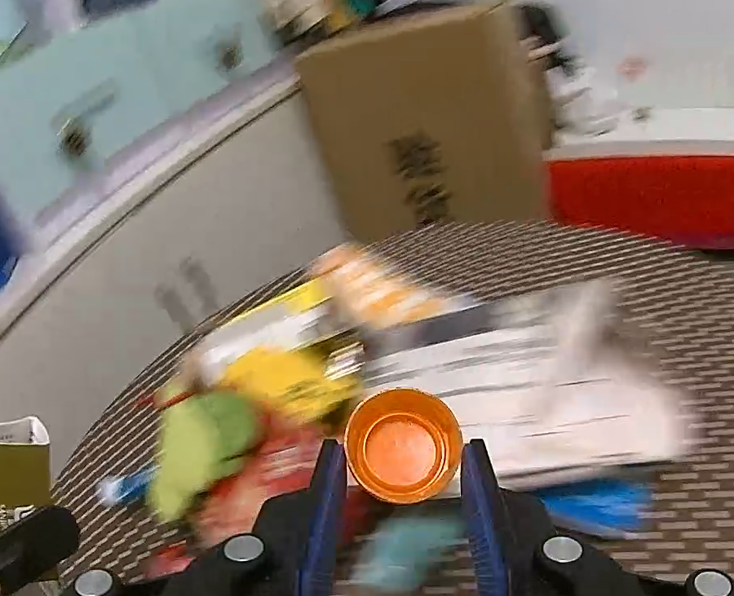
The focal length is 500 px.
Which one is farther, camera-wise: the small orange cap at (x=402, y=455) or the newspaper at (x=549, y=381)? The newspaper
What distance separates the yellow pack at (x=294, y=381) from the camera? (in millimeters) About 267mm
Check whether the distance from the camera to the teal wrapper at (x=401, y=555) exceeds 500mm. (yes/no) No
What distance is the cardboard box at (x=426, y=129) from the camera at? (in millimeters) About 992mm
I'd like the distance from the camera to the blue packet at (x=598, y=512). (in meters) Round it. About 0.18m
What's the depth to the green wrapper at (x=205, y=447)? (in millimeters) About 234mm
